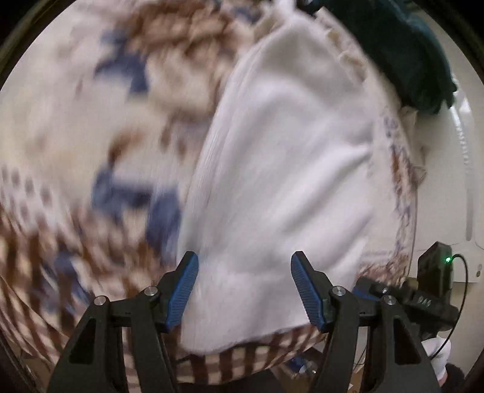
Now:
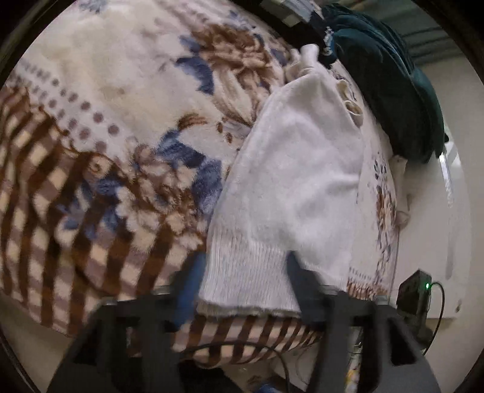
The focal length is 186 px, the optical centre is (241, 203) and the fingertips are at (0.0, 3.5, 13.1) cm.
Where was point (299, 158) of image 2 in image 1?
[290, 145]
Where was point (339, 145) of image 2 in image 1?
[342, 111]
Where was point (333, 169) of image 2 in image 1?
[338, 145]
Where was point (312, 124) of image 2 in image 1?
[301, 91]
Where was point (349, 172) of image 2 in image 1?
[357, 143]
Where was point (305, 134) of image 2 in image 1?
[292, 107]
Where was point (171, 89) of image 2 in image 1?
[94, 113]
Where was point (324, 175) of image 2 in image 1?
[327, 157]
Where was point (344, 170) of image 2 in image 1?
[352, 141]
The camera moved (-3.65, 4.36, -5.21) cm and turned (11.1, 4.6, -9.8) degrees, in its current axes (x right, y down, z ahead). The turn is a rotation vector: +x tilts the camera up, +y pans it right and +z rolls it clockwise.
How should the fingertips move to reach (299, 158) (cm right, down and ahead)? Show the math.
Match in image 1: (290, 145)
Lens distortion: small
With the camera's turn undone = (290, 145) rotated by (-11.1, -4.6, 9.8) degrees = (279, 191)
Shift in y = 191 − 158 = 33 px
Pixels from centre = 191 − 203 = -12 px
Depth = (focal length × move down − pixels from centre × move ahead) / shift = (186 × 4.36 − (-12) × (-5.21)) / 33 = (810.96 − 62.52) / 33 = 748.44 / 33 = 22.7 cm
Right of the camera ≈ 7.5 cm
Down from the camera ≈ -5.8 cm
From the fingertips = (right, down, depth) − fingertips = (7.5, -5.8, 22.7) − (0.0, 3.5, 13.1) = (7.5, -9.3, 9.6) cm
Would closing now pinch that exact spot? no
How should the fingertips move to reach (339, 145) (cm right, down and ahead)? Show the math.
Match in image 1: (342, 111)
Lens distortion: too large to triangulate
Depth by eye ≈ 27.6 cm
Right of the camera ≈ 16.8 cm
Down from the camera ≈ -9.9 cm
From the fingertips = (right, down, depth) − fingertips = (16.8, -9.9, 27.6) − (0.0, 3.5, 13.1) = (16.8, -13.4, 14.5) cm
Would closing now pinch that exact spot? no
